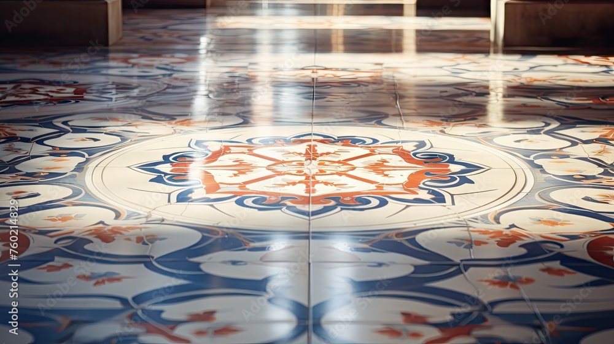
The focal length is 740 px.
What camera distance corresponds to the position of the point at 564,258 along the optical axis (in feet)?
5.74

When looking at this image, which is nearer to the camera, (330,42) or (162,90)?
(162,90)

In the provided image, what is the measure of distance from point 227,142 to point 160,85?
1422 millimetres

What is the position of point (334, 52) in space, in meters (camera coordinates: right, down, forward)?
(0.20, -0.89, 5.54)

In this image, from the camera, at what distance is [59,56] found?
5.27 meters

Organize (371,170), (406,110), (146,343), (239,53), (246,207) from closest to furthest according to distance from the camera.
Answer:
(146,343)
(246,207)
(371,170)
(406,110)
(239,53)

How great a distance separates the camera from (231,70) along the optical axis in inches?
184

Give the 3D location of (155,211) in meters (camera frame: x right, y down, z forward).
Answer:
(-0.42, 0.11, 2.06)

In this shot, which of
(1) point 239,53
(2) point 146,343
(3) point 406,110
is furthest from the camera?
(1) point 239,53

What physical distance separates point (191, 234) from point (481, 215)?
0.78 m

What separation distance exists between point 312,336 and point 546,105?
8.51 feet

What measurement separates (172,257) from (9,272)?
0.36 metres

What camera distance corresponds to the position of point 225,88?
407 cm

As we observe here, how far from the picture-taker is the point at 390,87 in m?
4.09

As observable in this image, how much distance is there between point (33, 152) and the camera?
271 cm

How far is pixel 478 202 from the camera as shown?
2.16m

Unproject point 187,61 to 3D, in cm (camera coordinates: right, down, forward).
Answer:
(-82, -76, 509)

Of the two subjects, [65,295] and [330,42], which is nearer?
[65,295]

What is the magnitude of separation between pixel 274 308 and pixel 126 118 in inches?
79.2

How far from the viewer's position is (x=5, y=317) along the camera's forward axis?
1.42 metres

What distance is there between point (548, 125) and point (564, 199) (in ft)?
3.56

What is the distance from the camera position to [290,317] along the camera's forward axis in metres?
1.45

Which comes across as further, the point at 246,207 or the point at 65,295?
the point at 246,207
